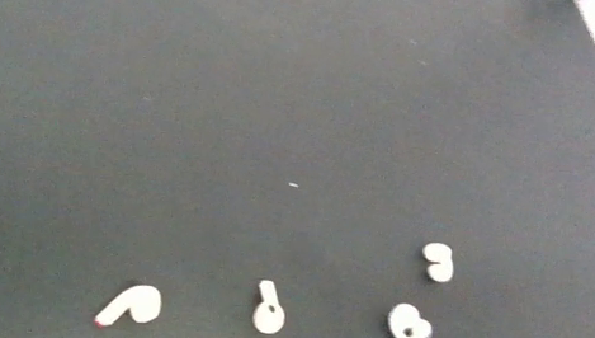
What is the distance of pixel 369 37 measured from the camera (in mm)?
505

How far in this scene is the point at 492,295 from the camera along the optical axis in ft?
1.432

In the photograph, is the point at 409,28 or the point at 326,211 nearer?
the point at 326,211

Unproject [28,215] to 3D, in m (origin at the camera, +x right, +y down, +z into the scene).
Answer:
(-0.135, 0.023, 0.268)

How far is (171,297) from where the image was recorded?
0.952 ft

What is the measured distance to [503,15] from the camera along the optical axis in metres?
0.678

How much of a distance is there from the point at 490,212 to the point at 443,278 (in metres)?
0.106

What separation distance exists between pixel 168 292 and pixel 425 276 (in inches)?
7.85

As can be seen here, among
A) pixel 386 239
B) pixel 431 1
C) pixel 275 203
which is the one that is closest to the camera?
pixel 275 203

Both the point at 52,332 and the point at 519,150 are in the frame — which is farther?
the point at 519,150

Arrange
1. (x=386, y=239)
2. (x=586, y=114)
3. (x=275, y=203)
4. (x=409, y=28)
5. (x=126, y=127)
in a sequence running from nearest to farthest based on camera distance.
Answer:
1. (x=126, y=127)
2. (x=275, y=203)
3. (x=386, y=239)
4. (x=409, y=28)
5. (x=586, y=114)

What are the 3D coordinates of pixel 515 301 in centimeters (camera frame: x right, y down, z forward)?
(17.5, 10.7, 44.8)

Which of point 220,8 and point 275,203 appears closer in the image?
point 275,203

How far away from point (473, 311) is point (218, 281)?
211mm

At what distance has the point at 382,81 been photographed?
48.5cm

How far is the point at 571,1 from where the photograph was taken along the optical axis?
82.5 cm

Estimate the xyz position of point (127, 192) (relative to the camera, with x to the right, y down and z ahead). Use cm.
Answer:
(-9.6, 1.3, 30.4)

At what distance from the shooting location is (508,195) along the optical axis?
0.511 m

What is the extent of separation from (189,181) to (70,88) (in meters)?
0.087

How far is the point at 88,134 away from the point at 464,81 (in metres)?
0.385

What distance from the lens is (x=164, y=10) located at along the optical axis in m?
0.384

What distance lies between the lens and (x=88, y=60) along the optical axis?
33.1 cm

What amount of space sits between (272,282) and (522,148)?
0.347 m
